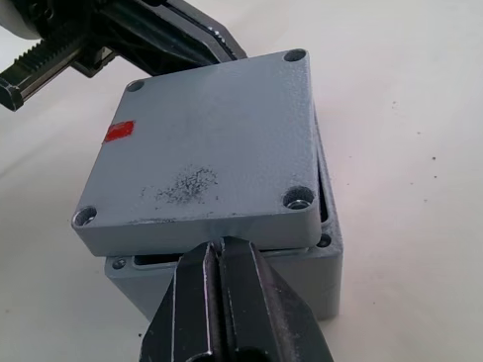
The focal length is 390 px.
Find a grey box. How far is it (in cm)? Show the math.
Location: (208, 158)
Edge pixels: (98, 157), (317, 148)
Apparent size = √((317 - 98)² + (157 - 148)²) = 219 px
Physical size ≈ 6.6 cm
Depth = focal length × physical size / apparent size = 390 × 6.6 / 219 = 11.8 cm
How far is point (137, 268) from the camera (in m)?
0.113
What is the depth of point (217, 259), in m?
0.102
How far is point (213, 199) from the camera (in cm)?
10.1
